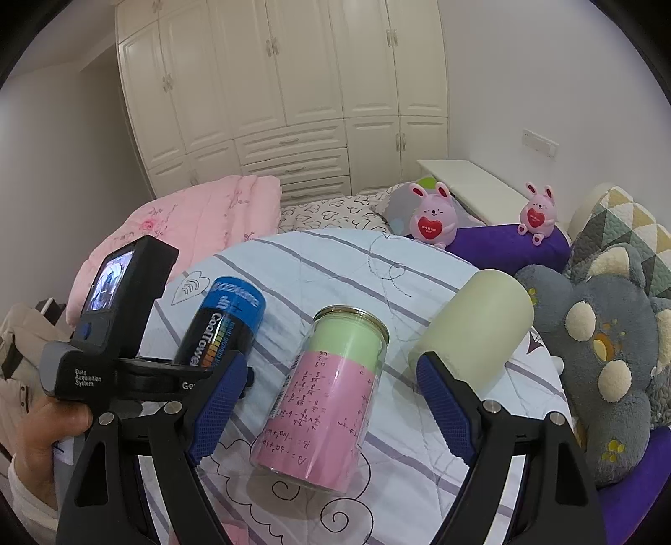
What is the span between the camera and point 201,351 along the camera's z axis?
0.19 m

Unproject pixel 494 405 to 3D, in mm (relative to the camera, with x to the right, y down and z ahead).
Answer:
(56, 41, 69)

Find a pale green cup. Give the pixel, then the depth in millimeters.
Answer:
(474, 330), 166 millimeters

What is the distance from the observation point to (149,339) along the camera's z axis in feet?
0.91

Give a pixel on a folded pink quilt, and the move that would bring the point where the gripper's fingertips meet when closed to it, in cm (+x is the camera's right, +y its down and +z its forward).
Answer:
(197, 226), offset (-52.9, -27.7, 77.9)

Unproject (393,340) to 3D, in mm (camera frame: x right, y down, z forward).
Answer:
(61, 52, 243)

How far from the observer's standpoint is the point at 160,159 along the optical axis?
1.52 metres

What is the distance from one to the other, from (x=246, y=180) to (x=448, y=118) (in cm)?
151.5

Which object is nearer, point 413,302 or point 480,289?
point 480,289

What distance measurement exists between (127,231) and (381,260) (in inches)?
46.53

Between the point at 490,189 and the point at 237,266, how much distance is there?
1.25m

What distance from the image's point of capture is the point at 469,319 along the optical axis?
17.2 cm

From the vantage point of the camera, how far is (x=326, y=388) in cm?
15.2

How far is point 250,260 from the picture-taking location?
1.210ft

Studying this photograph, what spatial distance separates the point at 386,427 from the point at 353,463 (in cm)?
5.6

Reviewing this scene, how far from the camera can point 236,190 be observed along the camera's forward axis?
1.19 metres

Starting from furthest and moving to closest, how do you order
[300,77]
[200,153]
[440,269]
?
[200,153]
[300,77]
[440,269]

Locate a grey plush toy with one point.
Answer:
[599, 356]

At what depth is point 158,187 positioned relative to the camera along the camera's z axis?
1671 millimetres

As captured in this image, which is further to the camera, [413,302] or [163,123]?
[163,123]
